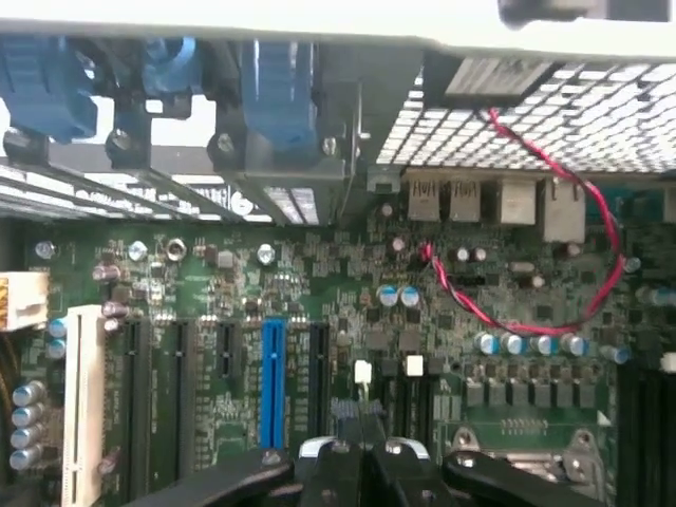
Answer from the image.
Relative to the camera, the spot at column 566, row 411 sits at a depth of 191 millimeters.
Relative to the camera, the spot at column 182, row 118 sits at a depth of 82 millimeters.
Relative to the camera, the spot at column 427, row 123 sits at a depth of 109 millimeters.
